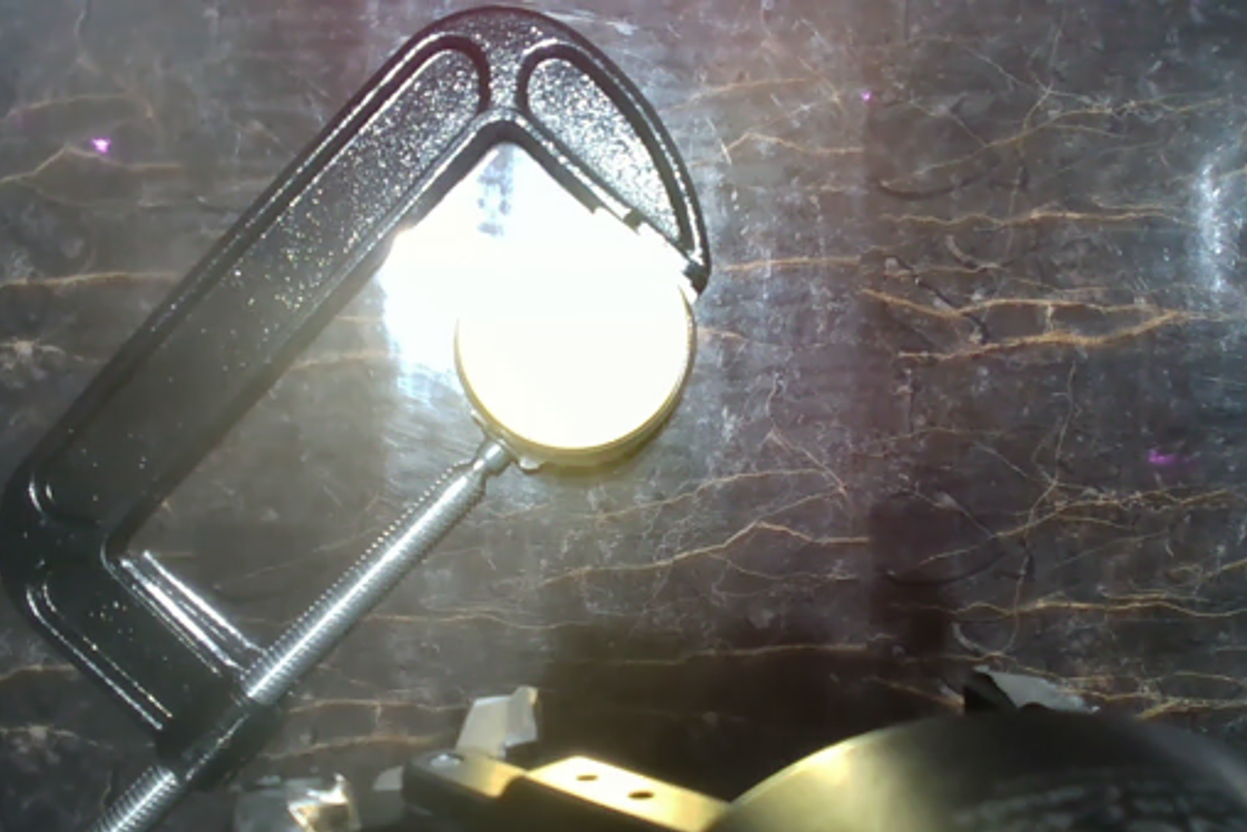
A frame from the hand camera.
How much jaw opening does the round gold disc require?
7.0 centimeters
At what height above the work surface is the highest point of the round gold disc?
9.0 centimeters
